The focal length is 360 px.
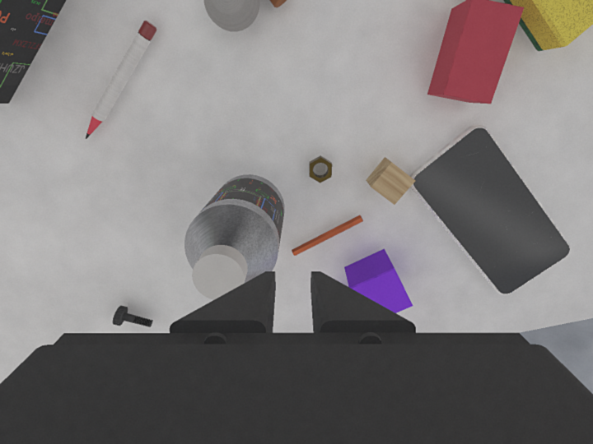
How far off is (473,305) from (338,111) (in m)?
0.23

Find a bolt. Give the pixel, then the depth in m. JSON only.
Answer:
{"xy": [129, 317], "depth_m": 0.359}

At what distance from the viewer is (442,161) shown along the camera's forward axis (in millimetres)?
306

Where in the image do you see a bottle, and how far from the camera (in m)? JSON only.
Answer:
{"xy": [235, 235], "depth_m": 0.222}

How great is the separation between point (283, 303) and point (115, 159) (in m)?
0.21

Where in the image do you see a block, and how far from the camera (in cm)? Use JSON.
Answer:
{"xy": [389, 181], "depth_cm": 29.5}

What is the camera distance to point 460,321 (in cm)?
36.8

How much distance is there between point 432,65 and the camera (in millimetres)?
289

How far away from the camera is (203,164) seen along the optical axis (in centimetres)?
31.9

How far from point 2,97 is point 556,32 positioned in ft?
1.38

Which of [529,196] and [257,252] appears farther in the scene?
[529,196]

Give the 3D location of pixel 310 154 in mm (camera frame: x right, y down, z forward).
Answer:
(12, -58, 314)

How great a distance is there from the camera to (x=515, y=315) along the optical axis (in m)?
0.36

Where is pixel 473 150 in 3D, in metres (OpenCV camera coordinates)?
(0.148, -0.060, 0.302)

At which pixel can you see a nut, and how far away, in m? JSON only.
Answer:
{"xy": [320, 177], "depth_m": 0.313}

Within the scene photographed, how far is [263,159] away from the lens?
31.7 centimetres

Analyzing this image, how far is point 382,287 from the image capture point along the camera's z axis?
1.015 feet

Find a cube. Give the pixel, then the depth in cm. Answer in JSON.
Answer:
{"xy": [378, 281], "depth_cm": 30.8}

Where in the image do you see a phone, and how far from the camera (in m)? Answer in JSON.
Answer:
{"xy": [489, 210], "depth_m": 0.320}

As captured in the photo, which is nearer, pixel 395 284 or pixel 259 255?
pixel 259 255

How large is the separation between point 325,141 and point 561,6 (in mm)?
184

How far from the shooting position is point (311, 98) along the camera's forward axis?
0.30 m
